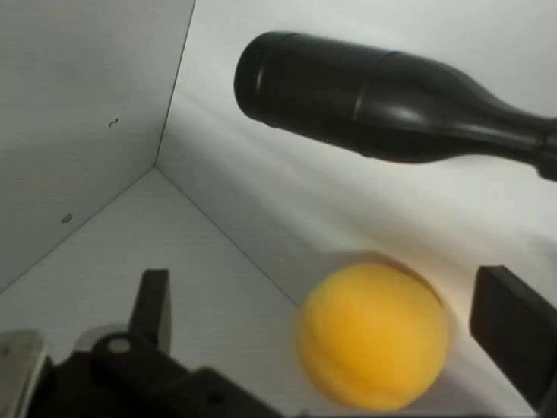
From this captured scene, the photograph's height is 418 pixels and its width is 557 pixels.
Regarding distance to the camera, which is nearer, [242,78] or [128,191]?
[242,78]

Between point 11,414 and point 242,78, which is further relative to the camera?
point 242,78

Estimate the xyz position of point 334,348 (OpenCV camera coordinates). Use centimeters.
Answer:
(2.5, 6.2, 25.0)

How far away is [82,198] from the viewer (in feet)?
1.018

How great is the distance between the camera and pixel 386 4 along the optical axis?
0.594 feet

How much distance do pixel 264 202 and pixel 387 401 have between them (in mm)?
121

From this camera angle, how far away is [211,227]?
0.372m

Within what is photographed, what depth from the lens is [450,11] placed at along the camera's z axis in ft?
0.557

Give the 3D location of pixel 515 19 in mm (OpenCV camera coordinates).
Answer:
(63, -51, 159)

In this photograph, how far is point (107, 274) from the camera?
33.9 cm

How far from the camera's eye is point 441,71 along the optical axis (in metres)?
0.181

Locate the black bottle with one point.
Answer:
(398, 97)

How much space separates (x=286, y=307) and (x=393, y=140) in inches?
7.88

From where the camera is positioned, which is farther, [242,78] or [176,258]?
[176,258]

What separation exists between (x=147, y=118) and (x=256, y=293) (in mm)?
135

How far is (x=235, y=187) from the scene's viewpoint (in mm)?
321

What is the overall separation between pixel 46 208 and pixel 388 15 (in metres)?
0.192

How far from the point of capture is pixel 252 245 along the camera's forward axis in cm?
35.5
